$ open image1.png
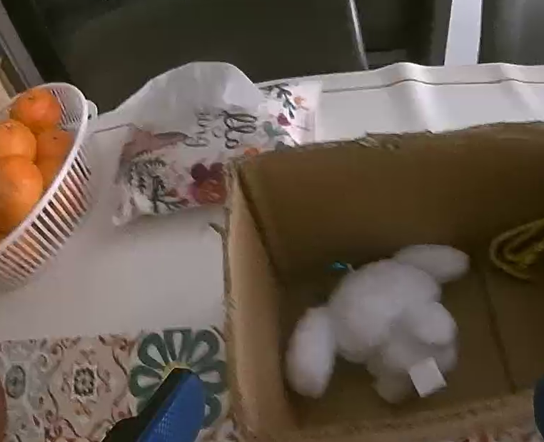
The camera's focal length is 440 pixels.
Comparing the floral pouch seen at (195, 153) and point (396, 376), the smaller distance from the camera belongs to point (396, 376).
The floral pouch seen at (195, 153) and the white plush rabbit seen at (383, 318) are 9 inches apart.
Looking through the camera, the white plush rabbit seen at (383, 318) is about 10 inches away.
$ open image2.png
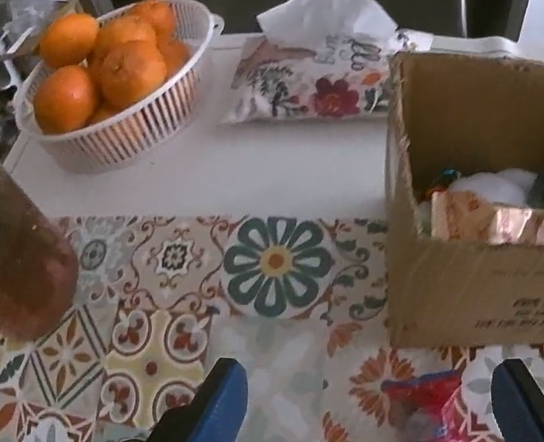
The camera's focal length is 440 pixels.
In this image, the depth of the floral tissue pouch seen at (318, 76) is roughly 16 inches.
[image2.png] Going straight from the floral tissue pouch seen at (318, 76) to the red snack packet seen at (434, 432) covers 13 inches.
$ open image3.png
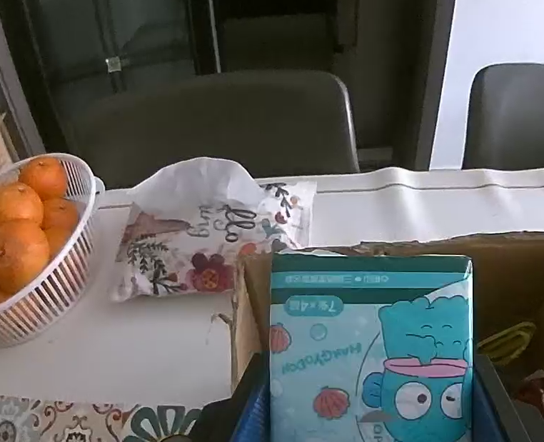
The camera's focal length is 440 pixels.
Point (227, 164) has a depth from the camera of 16 inches.
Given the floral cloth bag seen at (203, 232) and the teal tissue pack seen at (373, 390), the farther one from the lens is the floral cloth bag.
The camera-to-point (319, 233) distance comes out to 19 inches.
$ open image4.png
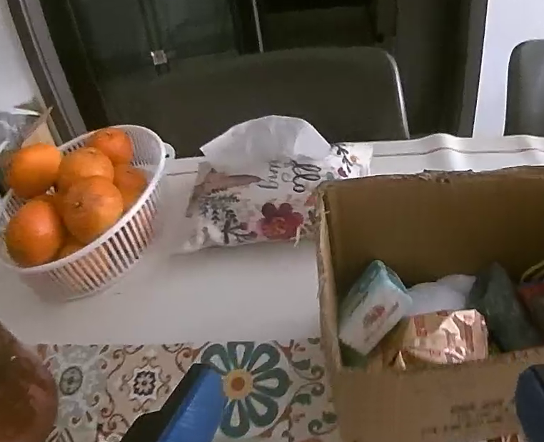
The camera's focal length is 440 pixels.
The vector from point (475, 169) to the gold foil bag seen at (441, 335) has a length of 13 inches.
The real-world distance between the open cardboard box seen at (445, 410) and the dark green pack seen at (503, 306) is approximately 4 inches.
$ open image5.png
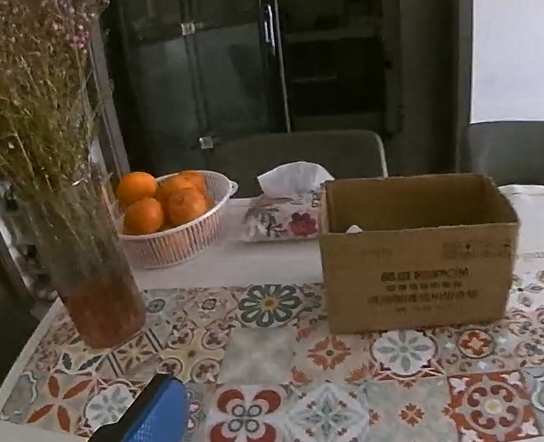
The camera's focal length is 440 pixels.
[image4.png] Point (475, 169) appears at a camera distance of 20 inches.
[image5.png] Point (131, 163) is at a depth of 81 inches.
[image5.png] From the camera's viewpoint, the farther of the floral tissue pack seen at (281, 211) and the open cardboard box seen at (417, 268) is the floral tissue pack.
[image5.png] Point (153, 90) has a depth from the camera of 73 inches.
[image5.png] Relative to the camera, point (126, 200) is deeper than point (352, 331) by 12 inches.
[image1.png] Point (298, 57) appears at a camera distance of 20 inches.
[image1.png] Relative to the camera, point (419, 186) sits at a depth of 10 inches.
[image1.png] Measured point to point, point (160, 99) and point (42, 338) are 10 inches apart.
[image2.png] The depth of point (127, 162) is 18 inches.
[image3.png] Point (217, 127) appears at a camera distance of 22 inches.
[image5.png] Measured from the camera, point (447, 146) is 71 inches away.
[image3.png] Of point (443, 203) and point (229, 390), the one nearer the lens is point (229, 390).
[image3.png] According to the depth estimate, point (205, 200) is 17 inches from the camera.
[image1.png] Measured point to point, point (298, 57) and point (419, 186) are 12 inches apart.
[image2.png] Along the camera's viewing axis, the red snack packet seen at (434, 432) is 10 inches out.
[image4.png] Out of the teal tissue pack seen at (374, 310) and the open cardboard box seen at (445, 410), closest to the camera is the open cardboard box.
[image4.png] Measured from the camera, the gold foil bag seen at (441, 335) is 10 inches away.
